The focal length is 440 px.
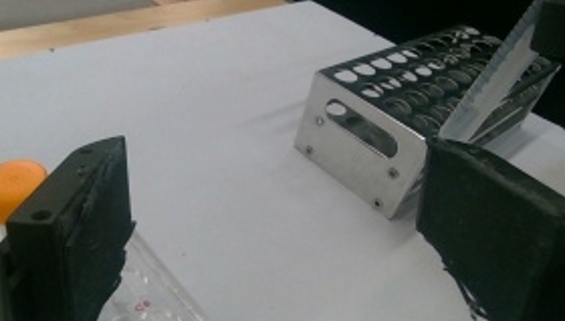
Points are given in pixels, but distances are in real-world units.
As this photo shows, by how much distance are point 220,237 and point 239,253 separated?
0.017 metres

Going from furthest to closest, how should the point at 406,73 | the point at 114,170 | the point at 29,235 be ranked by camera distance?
the point at 406,73
the point at 114,170
the point at 29,235

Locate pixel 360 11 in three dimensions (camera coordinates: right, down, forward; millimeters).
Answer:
(231, -453, 1364)

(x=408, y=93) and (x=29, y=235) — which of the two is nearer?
(x=29, y=235)

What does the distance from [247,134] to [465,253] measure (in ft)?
0.994

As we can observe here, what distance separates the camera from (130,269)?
0.175 m

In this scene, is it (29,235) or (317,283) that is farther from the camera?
(317,283)

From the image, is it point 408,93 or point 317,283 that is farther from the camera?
point 408,93

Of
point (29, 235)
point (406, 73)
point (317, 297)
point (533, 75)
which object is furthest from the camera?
point (533, 75)

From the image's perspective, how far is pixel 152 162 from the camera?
1.079 ft

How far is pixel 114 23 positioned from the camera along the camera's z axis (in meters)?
0.536

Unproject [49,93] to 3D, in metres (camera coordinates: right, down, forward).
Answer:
(-0.205, -0.059, 0.364)

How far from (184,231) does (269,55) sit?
0.920 ft

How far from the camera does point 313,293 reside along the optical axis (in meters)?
0.272

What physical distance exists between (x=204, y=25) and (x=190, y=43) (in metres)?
0.057

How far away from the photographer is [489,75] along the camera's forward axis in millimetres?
232

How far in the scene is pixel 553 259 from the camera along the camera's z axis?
7.2cm

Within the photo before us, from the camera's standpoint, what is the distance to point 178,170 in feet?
1.075

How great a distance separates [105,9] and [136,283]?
2215 mm

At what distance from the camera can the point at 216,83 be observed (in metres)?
0.436

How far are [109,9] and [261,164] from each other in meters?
2.058

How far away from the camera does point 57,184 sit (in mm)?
72

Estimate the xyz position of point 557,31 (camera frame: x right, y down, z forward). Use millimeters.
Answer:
(120, -57, 208)
